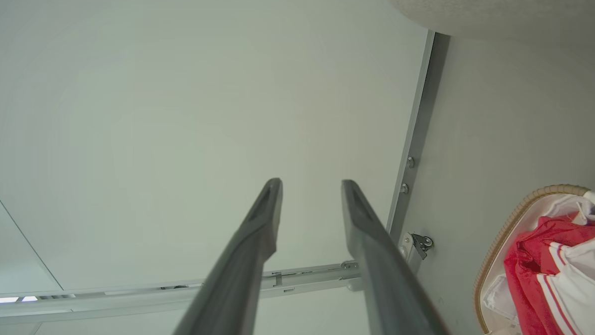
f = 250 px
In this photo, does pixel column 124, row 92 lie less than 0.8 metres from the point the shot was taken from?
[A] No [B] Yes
B
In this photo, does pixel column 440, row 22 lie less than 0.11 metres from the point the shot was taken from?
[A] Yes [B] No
B
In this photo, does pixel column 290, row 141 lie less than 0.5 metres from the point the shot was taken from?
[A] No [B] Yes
A
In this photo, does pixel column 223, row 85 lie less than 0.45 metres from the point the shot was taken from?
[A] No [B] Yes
A
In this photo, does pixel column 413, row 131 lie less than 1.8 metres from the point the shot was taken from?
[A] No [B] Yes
B
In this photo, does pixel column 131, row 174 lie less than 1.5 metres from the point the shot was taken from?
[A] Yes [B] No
A
